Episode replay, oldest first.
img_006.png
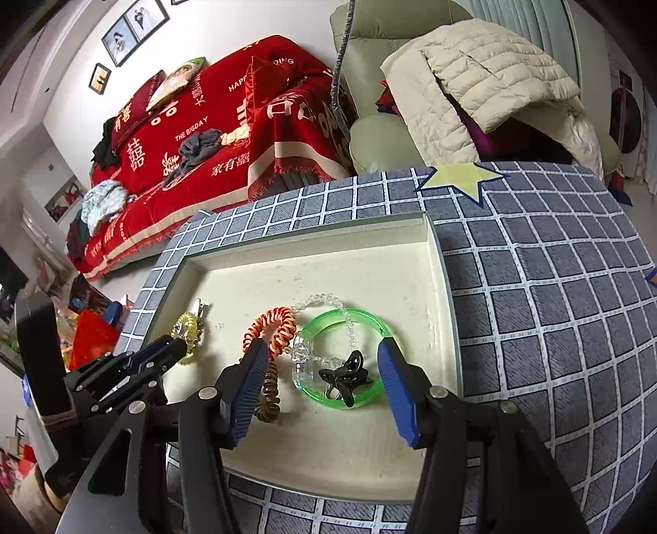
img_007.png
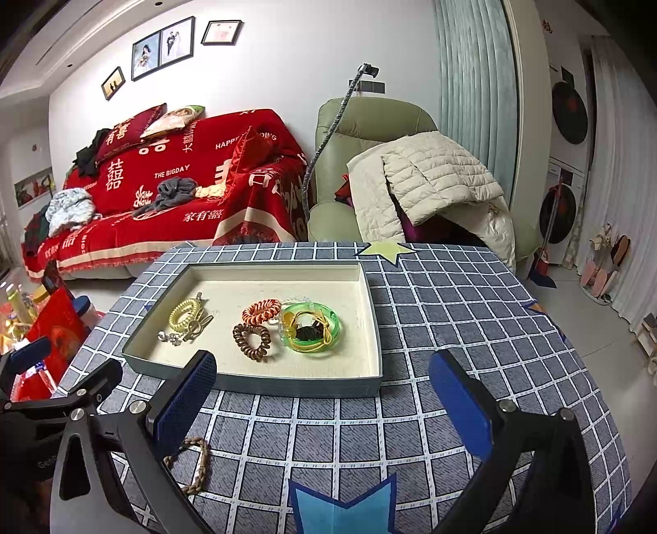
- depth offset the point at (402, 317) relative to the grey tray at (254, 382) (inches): 4.2
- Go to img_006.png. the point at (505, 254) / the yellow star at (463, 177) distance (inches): 5.1
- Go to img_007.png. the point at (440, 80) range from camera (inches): 48.7
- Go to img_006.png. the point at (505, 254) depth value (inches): 7.1
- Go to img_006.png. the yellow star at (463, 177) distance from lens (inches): 10.1
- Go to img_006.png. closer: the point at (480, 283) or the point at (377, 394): point at (377, 394)
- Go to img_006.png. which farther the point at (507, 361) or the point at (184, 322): point at (184, 322)
